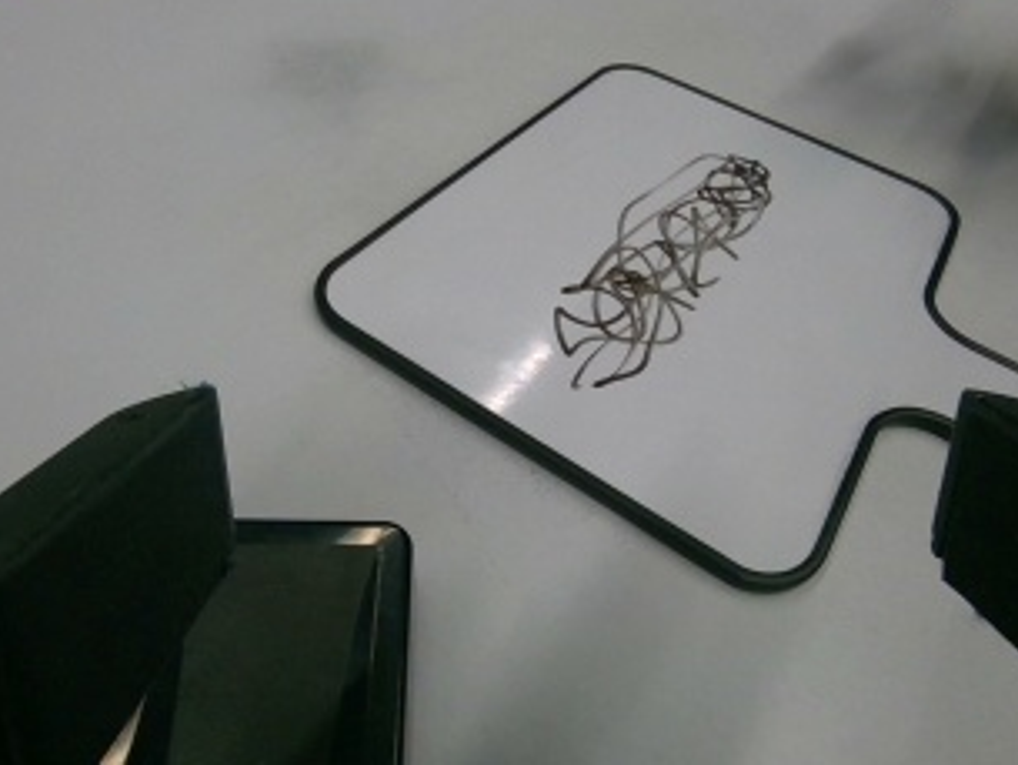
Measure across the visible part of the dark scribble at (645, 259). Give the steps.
Physical size ≈ 3.4 cm
Edge pixels: (616, 237), (693, 295)
Size in pixels = √((693 - 616)² + (295 - 237)²) = 96 px
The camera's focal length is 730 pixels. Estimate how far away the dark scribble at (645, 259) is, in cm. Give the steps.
Distance from the camera = focal length × physical size / size in pixels = 730 × 3.4 / 96 = 25.9 cm
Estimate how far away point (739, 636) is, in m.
0.167
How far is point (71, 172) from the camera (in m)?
0.248
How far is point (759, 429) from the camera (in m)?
0.203
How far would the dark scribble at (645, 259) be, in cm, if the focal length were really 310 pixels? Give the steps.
Distance from the camera = focal length × physical size / size in pixels = 310 × 3.4 / 96 = 11.0 cm
